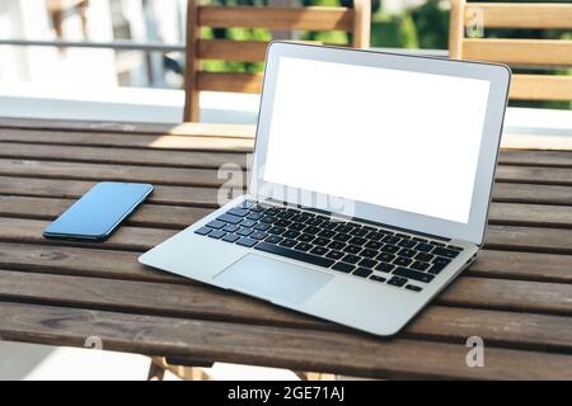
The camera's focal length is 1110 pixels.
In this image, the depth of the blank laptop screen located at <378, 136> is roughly 47.2 inches.
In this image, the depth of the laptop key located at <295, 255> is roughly 44.6 inches.
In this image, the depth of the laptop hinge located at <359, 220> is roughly 47.2 inches.
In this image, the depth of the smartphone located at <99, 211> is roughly 49.7 inches.
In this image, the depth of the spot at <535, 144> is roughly 58.9 inches.
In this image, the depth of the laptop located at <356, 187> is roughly 47.6 inches.
